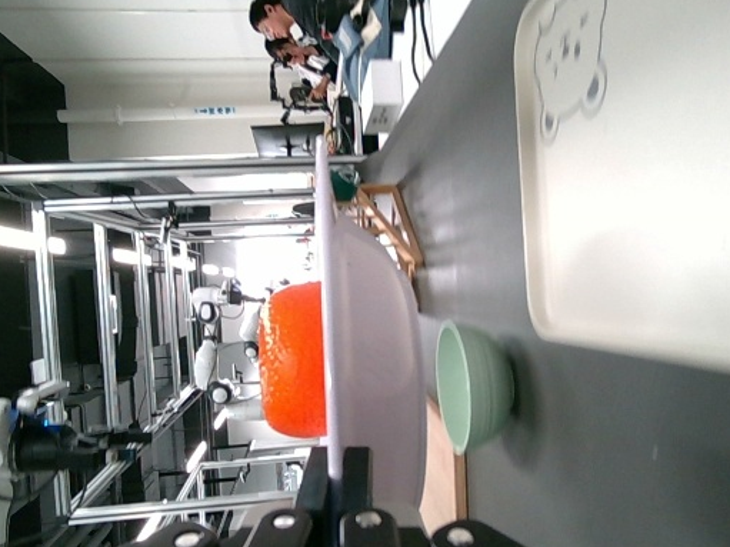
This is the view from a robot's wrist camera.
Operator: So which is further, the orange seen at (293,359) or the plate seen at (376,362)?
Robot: The orange is the more distant one.
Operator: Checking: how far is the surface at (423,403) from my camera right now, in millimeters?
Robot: The surface at (423,403) sits about 178mm away.
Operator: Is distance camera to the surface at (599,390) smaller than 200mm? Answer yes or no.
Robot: no
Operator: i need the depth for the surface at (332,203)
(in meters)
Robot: About 0.181m from the camera.
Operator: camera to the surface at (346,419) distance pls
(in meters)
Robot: 0.155m from the camera.
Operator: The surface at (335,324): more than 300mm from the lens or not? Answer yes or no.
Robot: no
